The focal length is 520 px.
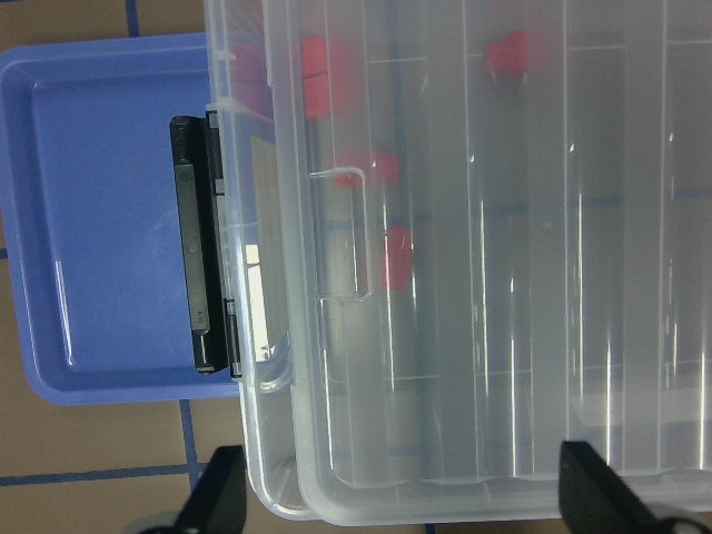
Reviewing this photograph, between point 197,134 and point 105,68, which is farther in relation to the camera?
point 105,68

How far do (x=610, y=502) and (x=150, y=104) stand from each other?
1.614ft

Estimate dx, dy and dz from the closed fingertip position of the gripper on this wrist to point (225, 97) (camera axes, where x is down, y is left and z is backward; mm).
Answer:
(-163, 95, -158)

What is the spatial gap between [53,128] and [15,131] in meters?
0.032

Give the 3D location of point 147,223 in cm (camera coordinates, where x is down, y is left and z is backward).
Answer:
(-4.4, 20.3, -49.5)

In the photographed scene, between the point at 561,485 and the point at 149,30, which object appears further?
the point at 149,30

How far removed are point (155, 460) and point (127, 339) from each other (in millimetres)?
128

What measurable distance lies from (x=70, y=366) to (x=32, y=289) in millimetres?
84

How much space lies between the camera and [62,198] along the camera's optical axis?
494 millimetres

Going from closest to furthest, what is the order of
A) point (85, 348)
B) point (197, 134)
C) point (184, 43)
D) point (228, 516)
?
point (228, 516) → point (197, 134) → point (184, 43) → point (85, 348)

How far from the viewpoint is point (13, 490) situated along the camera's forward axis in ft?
1.745

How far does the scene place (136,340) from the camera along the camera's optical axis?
1.669 feet

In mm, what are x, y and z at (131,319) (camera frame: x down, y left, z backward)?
(50, 223, -506)

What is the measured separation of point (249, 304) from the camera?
0.334m

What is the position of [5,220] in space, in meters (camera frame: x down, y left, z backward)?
(-0.044, 0.323, -0.469)

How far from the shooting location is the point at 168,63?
469 mm

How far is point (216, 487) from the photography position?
0.397ft

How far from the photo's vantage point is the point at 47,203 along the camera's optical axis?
0.494 metres

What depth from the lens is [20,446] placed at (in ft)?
1.724

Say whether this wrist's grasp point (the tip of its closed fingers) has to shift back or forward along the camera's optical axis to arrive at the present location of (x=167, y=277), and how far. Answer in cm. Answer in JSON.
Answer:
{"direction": "forward", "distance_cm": 34.0}

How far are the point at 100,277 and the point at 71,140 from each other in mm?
132

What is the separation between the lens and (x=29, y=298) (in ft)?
1.570

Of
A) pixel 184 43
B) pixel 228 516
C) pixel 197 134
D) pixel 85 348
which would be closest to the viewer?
pixel 228 516

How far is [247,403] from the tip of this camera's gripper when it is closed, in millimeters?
196

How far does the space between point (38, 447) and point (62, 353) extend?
108 millimetres

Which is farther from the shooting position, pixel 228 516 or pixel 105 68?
pixel 105 68

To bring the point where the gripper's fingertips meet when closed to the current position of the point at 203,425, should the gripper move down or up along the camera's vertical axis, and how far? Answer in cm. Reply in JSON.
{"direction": "down", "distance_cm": 10.0}
